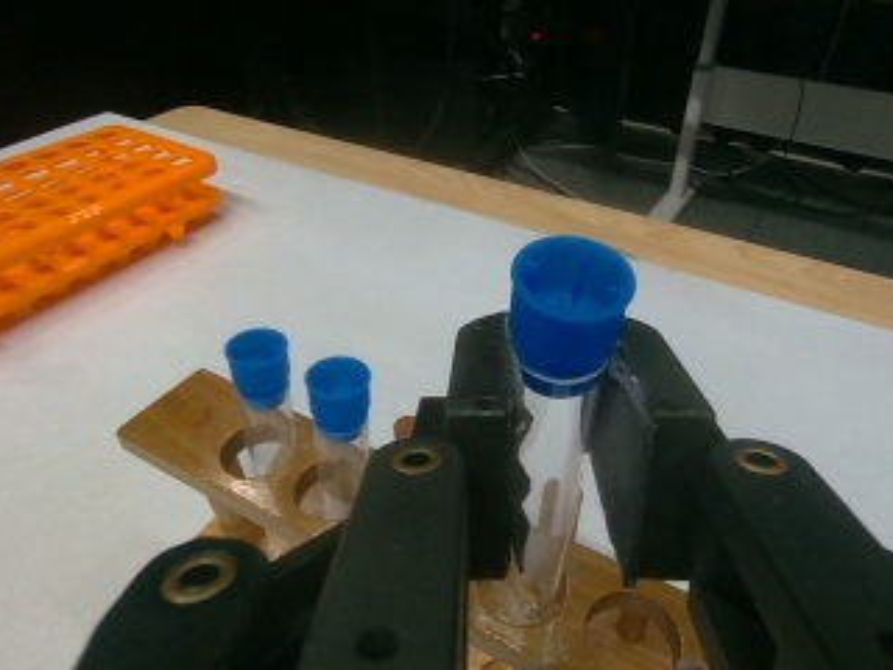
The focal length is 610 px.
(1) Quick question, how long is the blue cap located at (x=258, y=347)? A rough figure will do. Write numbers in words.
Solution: two centimetres
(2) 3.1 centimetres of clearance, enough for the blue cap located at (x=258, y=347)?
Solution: yes
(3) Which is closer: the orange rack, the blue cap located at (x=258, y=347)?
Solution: the blue cap
